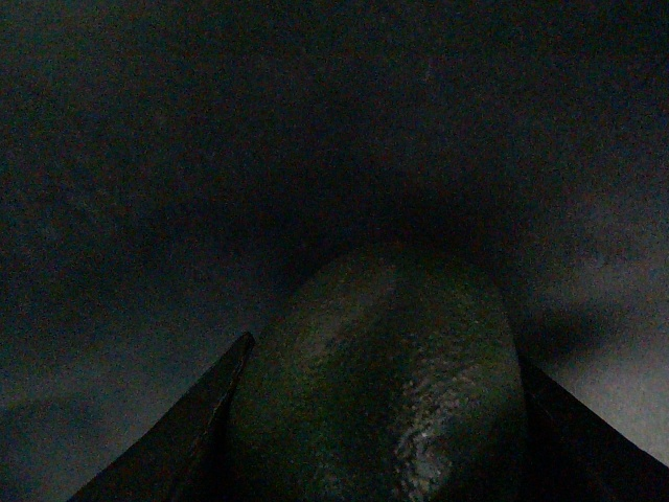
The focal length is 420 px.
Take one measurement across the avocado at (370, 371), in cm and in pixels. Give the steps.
Real span ≈ 4.9 cm
Endpoints: (243, 371), (520, 371)
Span in pixels = 520 - 243 = 277 px
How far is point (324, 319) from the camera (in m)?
0.069
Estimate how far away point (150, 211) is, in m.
0.132
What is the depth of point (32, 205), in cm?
14.1
